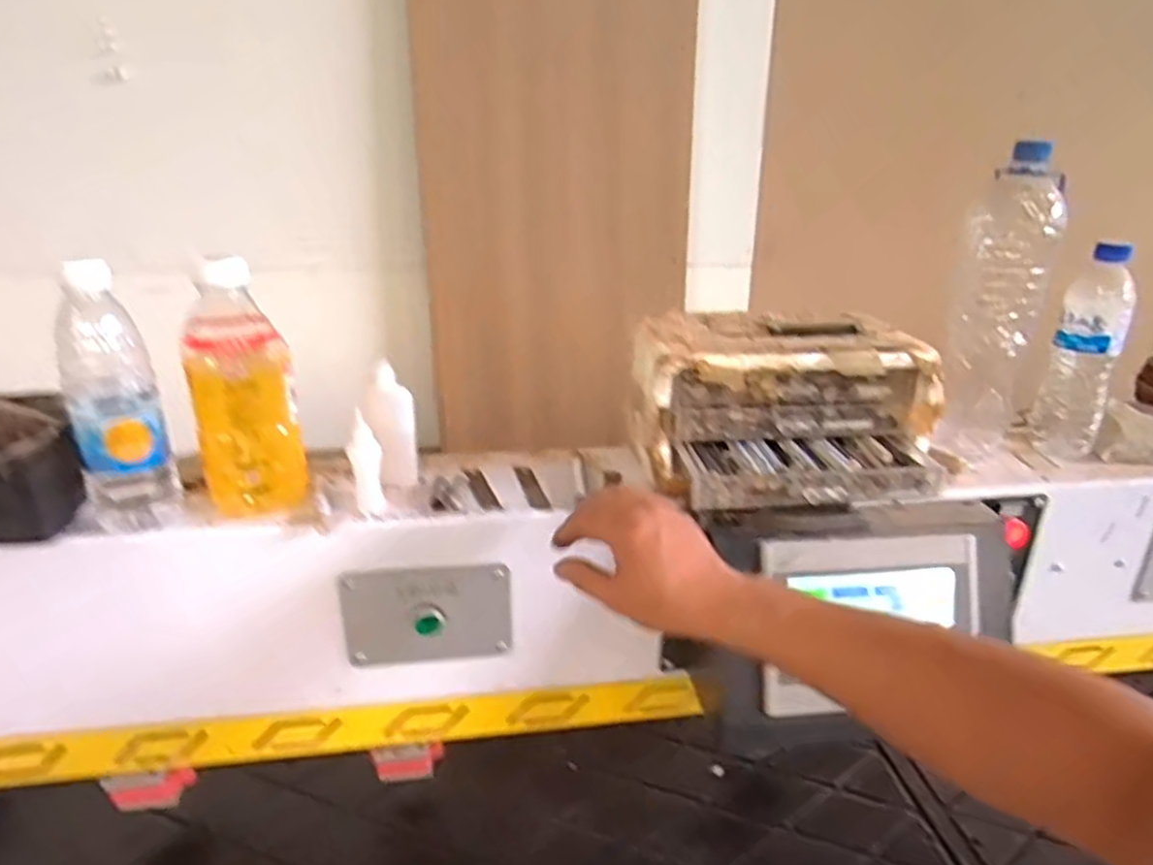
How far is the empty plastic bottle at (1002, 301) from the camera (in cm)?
77.0
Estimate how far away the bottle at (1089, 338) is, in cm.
79.7
